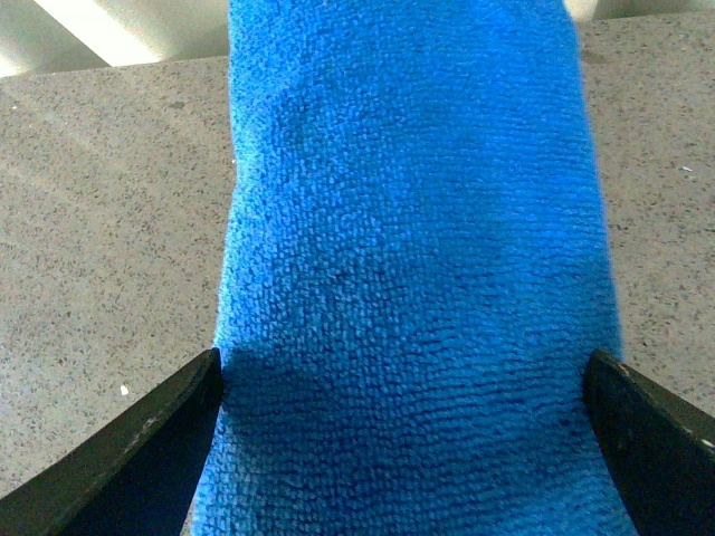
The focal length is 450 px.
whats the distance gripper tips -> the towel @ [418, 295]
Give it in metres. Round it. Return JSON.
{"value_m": 0.02}
